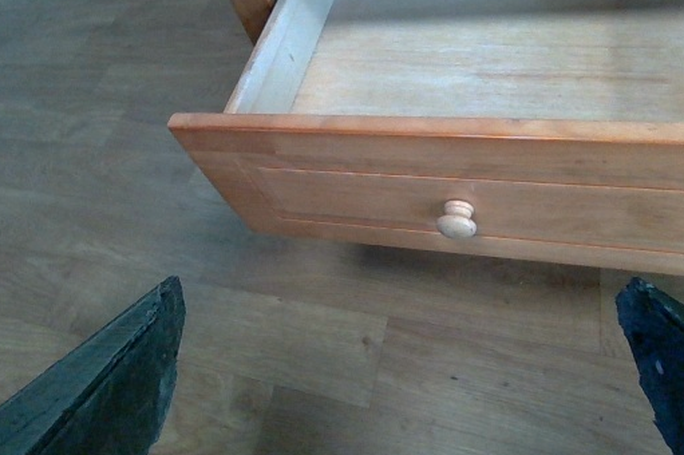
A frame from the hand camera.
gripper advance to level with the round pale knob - 188 mm
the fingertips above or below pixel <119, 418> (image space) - above
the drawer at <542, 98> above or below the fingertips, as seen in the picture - above
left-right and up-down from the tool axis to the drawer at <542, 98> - 143 mm to the right / 89 mm down
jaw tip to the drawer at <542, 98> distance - 357 mm
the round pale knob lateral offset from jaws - 57 mm to the right
